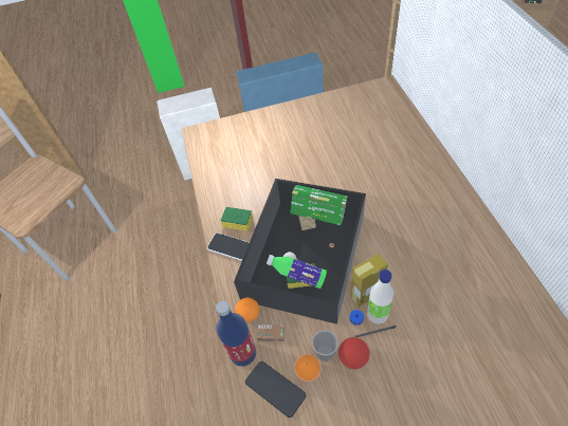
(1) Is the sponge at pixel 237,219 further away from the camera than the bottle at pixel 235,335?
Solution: yes
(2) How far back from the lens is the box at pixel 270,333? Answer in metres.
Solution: 1.26 metres
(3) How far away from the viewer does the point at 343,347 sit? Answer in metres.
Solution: 1.17 metres
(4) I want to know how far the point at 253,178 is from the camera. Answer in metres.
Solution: 1.65 metres
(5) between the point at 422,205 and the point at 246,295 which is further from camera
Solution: the point at 422,205
